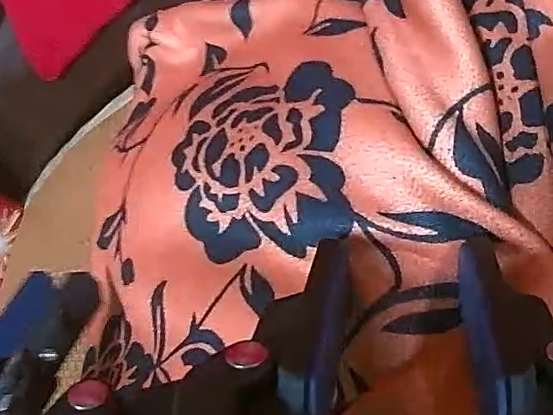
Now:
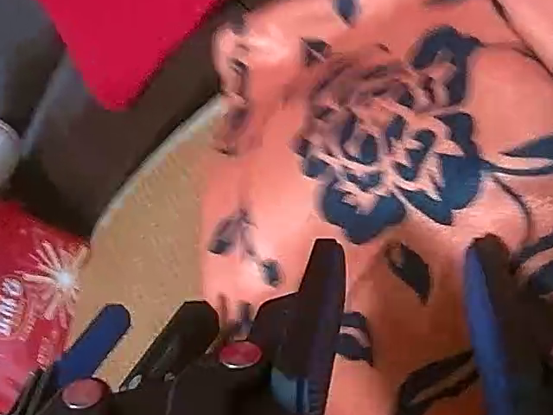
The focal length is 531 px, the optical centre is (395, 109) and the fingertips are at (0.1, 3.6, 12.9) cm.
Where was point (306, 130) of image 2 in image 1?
[184, 141]
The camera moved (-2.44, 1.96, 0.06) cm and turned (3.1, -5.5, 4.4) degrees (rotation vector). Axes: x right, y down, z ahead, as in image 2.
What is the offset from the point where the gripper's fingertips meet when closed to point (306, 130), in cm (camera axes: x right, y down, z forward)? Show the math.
Match in image 1: (184, 141)
Lens distortion: too large to triangulate
Depth by eye: about 17.0 cm
Right of the camera = (x - centre x) * depth / focal length = (306 - 395) * 17.0 / 531 = -2.8 cm
Down from the camera = (y - centre y) * depth / focal length = (130 - 109) * 17.0 / 531 = 0.7 cm
Offset = (right, down, depth) - fingertips = (-2.8, 0.7, 17.0) - (0.1, 3.6, 12.9) = (-2.9, -2.9, 4.1) cm
Between the fingers? no
